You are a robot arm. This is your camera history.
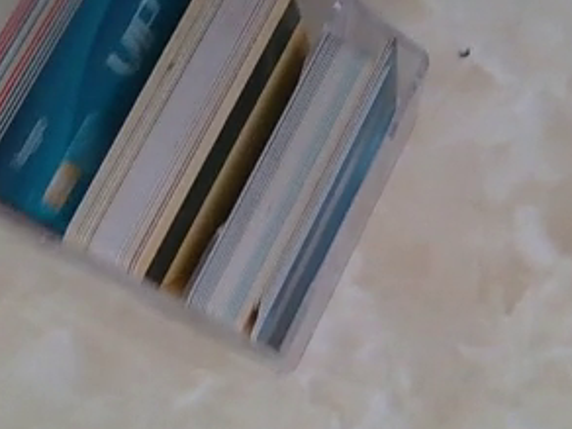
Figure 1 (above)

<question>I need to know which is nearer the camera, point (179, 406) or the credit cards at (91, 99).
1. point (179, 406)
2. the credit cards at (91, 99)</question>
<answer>2</answer>
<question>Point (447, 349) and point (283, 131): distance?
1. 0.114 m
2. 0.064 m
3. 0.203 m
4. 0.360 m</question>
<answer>1</answer>
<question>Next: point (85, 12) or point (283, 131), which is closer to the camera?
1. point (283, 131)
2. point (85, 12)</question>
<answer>2</answer>
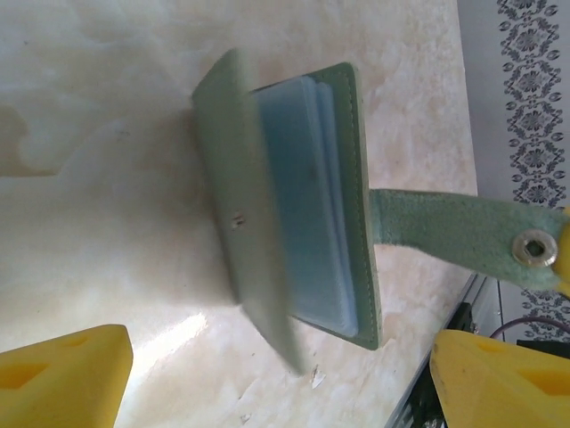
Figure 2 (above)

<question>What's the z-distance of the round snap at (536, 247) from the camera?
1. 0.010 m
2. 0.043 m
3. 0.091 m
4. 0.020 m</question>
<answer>3</answer>
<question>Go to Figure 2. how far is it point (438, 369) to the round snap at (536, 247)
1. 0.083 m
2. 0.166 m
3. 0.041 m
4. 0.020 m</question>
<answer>3</answer>
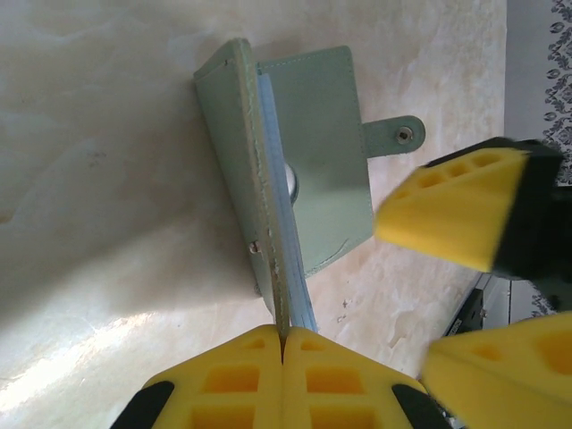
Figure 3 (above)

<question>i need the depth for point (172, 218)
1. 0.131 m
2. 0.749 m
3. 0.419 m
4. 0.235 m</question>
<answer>1</answer>
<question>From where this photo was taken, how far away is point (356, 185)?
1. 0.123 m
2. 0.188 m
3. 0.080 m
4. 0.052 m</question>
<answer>2</answer>
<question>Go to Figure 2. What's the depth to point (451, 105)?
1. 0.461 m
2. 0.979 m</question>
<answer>1</answer>
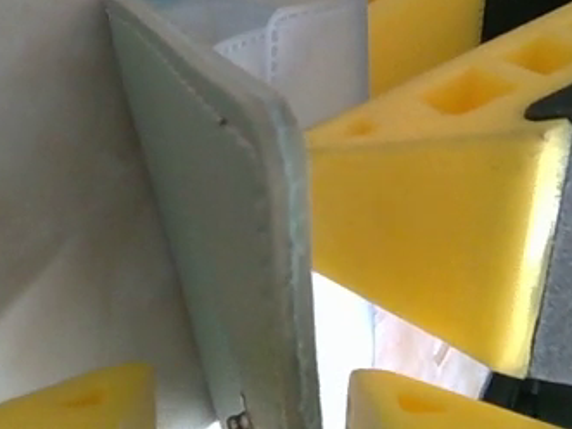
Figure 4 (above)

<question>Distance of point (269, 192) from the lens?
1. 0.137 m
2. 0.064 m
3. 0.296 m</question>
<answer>2</answer>
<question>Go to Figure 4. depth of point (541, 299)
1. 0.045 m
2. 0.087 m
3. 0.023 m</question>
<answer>2</answer>
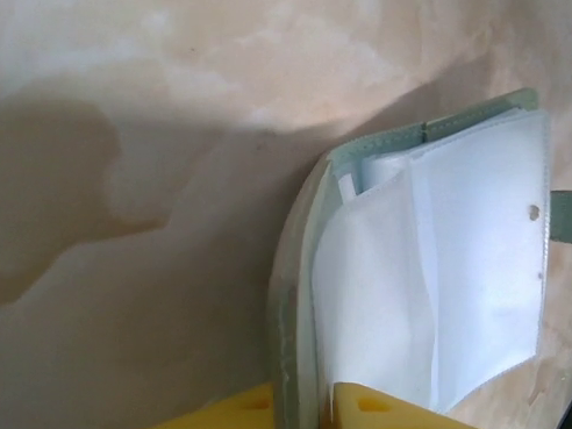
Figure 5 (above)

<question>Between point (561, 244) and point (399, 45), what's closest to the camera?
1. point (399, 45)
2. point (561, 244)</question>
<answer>1</answer>
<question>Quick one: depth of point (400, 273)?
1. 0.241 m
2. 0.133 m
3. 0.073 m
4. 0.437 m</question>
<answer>2</answer>
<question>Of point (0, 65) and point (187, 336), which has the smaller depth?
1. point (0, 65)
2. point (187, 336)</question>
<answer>1</answer>
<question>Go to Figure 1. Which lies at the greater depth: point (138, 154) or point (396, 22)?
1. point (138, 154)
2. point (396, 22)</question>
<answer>2</answer>
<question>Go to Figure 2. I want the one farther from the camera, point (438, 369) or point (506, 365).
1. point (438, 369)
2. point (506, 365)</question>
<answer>1</answer>
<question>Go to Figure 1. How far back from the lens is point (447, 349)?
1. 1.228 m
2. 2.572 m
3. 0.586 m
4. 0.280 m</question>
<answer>4</answer>
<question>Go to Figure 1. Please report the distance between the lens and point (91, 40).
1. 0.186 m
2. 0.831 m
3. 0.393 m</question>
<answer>1</answer>
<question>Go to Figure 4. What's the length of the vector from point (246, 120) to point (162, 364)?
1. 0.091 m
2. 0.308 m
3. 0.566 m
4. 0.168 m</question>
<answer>1</answer>
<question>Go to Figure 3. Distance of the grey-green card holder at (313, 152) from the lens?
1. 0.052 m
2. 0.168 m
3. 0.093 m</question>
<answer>2</answer>
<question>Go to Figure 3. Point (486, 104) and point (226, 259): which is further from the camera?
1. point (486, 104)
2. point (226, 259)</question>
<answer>1</answer>
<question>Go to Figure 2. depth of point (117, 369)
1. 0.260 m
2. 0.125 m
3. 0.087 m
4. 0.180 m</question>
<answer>3</answer>
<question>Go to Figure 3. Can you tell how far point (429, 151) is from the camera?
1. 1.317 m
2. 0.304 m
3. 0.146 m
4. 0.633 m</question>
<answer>2</answer>
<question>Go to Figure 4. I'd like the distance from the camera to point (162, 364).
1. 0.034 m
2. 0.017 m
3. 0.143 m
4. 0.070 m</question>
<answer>3</answer>
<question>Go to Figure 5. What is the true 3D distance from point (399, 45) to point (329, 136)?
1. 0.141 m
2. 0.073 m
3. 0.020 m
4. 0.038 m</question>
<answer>4</answer>
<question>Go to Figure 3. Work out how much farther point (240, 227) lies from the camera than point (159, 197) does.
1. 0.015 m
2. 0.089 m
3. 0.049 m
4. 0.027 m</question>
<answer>4</answer>
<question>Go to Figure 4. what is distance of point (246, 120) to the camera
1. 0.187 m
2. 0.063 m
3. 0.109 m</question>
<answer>2</answer>
